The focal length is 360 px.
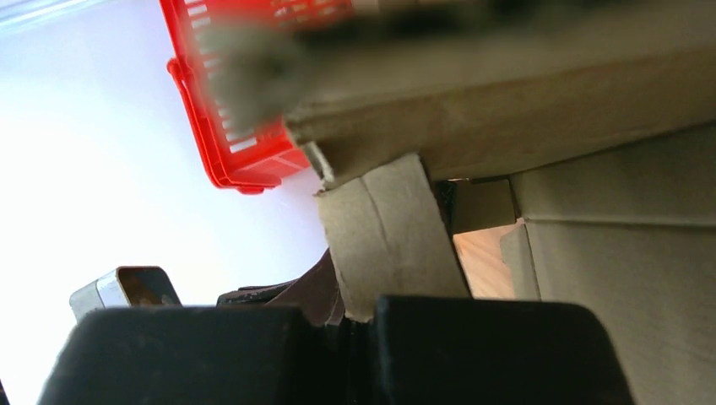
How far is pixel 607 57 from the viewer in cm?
6.1

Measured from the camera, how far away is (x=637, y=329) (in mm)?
118

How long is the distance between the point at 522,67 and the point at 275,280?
0.75 m

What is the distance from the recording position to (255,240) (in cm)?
75.7

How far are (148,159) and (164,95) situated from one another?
0.452ft

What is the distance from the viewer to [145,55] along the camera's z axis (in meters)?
0.75

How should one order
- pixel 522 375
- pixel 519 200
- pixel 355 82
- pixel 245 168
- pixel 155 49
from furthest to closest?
pixel 155 49, pixel 245 168, pixel 519 200, pixel 355 82, pixel 522 375

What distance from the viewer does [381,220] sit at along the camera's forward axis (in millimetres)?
71

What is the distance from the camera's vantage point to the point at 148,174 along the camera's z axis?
2.475 ft

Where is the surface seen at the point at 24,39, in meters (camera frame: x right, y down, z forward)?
(-0.683, -0.335, 0.746)

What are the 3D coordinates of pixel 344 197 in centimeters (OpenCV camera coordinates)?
(-0.2, -0.1, 7.2)

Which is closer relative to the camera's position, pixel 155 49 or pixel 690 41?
pixel 690 41

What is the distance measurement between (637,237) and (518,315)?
0.342 feet

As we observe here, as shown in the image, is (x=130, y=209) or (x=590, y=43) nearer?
(x=590, y=43)

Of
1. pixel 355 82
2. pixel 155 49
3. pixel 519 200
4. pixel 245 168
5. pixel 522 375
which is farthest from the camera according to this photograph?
pixel 155 49

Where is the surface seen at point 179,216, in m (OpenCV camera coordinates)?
(-0.367, 0.033, 0.757)

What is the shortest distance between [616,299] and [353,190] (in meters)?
0.11

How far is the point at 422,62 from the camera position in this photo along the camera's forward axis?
0.200 ft

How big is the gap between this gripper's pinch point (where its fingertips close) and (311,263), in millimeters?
625

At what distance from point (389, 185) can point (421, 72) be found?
22 millimetres

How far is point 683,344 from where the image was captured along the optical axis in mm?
101

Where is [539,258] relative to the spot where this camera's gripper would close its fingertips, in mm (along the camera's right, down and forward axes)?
(95, 10, 25)

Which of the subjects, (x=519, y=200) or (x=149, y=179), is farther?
(x=149, y=179)

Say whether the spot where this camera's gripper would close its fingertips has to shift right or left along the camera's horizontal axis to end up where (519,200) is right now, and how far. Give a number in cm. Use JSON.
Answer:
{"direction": "right", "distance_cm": 8.8}

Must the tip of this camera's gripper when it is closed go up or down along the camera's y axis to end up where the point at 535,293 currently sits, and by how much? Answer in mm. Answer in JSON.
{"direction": "down", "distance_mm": 30}

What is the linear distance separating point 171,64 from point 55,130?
522mm

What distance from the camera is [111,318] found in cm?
3.4
